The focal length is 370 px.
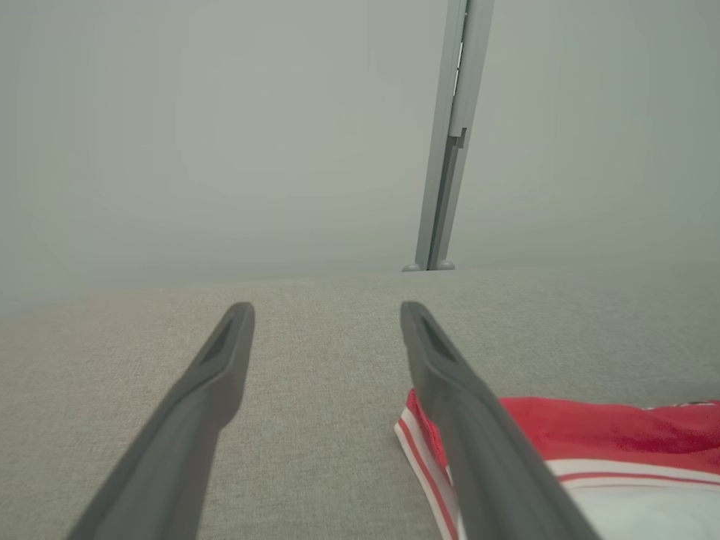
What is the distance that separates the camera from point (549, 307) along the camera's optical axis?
383mm

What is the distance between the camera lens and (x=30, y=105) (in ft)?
1.71

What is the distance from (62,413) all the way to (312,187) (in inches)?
20.32

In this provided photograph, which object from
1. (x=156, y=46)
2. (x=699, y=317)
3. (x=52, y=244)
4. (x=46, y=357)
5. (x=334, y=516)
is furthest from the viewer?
(x=52, y=244)

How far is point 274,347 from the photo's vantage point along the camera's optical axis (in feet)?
0.99

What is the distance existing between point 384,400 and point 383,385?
1.5 cm

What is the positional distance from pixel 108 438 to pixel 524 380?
0.29 metres

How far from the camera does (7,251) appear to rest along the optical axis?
0.61 metres

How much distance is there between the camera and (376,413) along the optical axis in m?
0.24

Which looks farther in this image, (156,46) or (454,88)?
(454,88)

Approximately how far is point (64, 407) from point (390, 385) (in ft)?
0.76

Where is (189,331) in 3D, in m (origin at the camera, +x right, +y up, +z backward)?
(-0.154, -0.055, -0.319)

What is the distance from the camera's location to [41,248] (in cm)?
61.6

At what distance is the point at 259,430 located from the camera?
0.23 m

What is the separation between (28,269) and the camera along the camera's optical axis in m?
0.63

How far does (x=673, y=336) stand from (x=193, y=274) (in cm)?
70.2

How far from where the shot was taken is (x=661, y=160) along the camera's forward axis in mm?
764

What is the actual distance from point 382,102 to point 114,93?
42.4cm

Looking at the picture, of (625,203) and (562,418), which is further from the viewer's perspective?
(625,203)

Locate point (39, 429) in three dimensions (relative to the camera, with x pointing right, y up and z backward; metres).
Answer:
(-0.211, -0.105, -0.216)

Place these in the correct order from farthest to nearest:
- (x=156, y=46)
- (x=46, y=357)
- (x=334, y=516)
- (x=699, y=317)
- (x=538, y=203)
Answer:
1. (x=538, y=203)
2. (x=156, y=46)
3. (x=699, y=317)
4. (x=46, y=357)
5. (x=334, y=516)

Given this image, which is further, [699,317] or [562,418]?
[699,317]

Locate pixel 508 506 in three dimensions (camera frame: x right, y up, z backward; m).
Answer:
(0.023, -0.037, -0.056)
